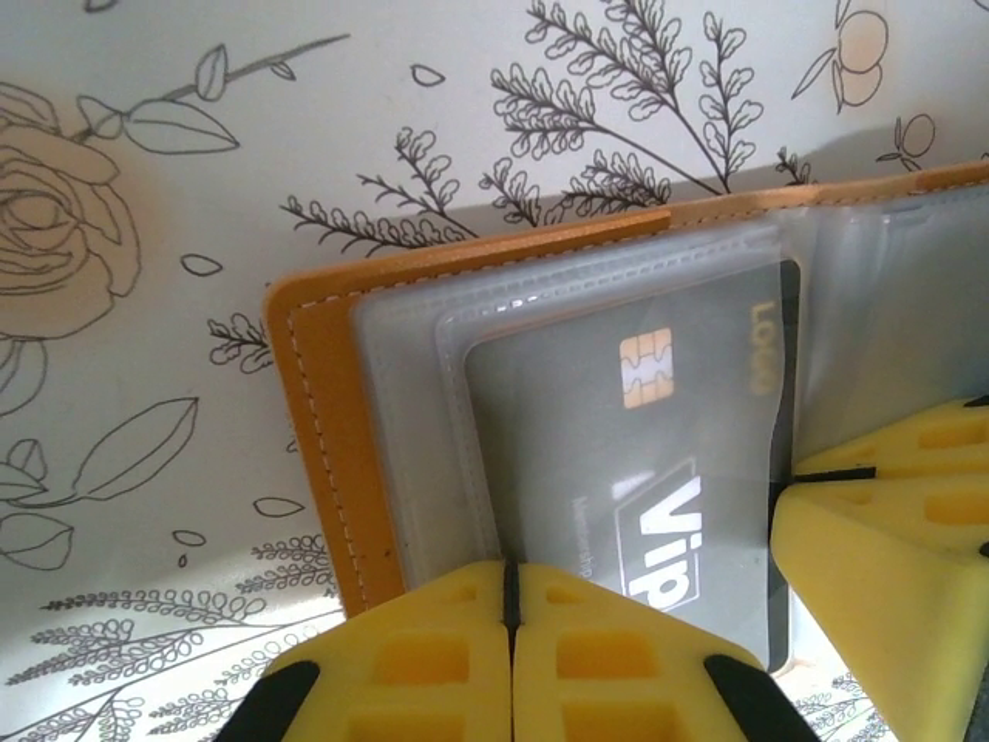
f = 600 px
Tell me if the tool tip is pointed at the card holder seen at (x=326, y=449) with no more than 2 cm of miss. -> No.
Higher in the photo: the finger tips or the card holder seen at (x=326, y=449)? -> The card holder seen at (x=326, y=449).
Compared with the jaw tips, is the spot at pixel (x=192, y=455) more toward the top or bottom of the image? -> Top.
